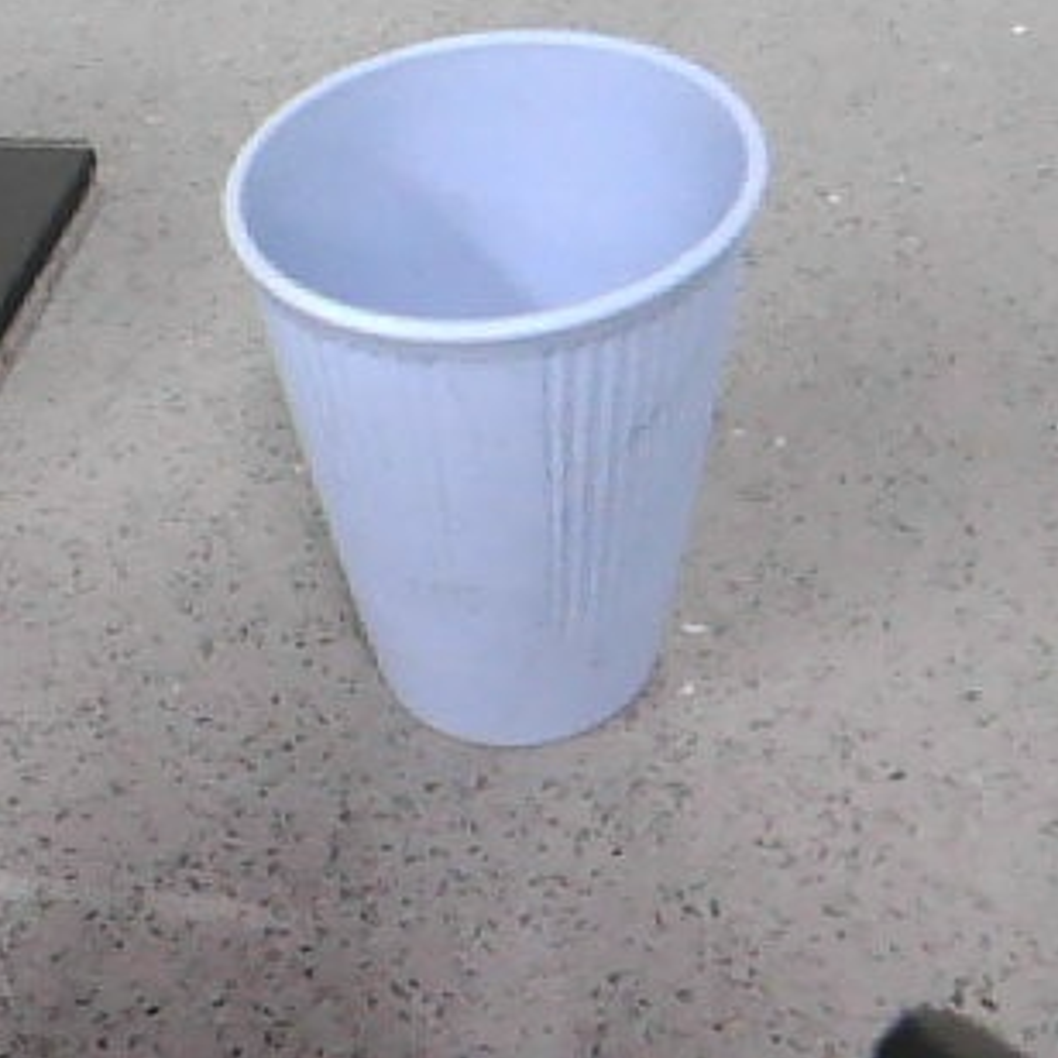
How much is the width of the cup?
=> Something like 2.9 in.
